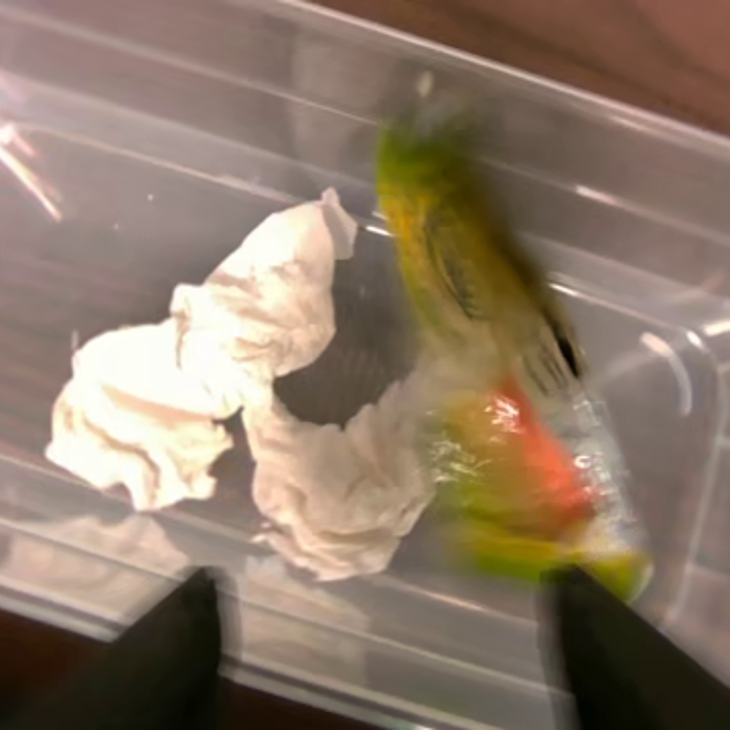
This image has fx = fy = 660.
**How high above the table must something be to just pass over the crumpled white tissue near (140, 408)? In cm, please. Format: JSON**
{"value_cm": 4.3}

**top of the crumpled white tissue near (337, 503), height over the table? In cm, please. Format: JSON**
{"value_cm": 4.0}

